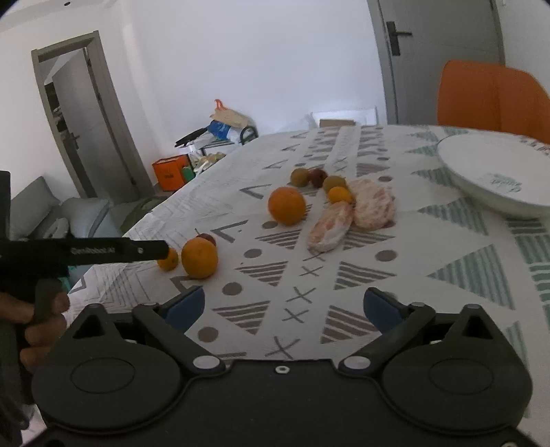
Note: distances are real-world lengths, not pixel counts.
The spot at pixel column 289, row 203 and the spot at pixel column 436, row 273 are 160 mm apart.
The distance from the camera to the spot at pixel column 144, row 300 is 228 mm.
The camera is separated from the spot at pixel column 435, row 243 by 205 mm.
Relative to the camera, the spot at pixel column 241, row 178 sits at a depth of 416 mm.
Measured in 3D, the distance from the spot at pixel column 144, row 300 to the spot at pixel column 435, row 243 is 286 mm.
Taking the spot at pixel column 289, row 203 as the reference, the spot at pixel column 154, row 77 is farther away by 1707 mm.
